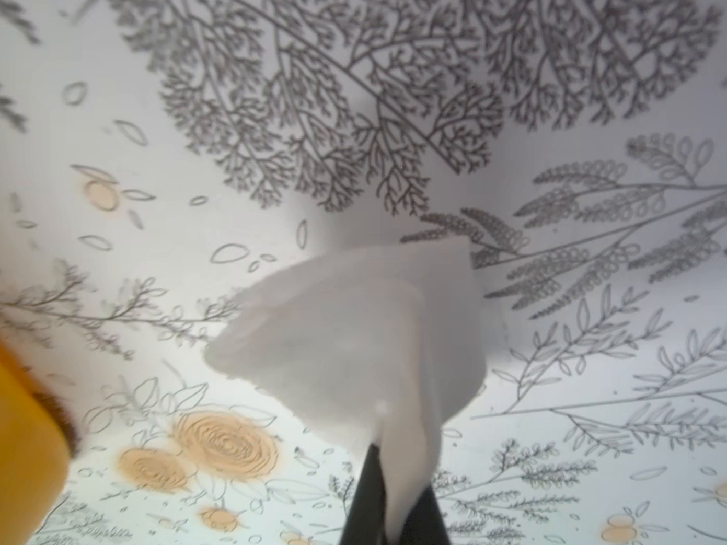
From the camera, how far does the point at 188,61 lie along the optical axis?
0.071 meters

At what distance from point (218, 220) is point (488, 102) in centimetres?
6.7

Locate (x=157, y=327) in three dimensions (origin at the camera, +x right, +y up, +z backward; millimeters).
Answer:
(-61, -15, -111)

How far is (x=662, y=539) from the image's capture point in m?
0.134

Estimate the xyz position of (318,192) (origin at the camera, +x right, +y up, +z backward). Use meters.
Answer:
(-0.010, 0.017, -0.081)

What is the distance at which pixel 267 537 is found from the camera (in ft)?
0.569

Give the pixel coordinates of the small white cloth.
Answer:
[355, 335]

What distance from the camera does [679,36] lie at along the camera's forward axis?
0.056 meters

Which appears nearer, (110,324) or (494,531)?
(110,324)

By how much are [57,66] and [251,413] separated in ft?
0.334

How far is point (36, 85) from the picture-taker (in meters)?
0.079

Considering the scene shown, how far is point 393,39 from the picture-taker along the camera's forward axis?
0.064 metres

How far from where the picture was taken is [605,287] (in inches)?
3.25

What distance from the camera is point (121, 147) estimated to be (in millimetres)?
83

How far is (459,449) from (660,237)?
3.41 inches

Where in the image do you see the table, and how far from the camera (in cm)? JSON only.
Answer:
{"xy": [642, 106], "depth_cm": 6.2}

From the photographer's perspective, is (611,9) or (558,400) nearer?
(611,9)

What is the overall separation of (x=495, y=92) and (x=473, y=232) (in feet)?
0.093

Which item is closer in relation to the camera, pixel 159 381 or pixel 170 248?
pixel 170 248
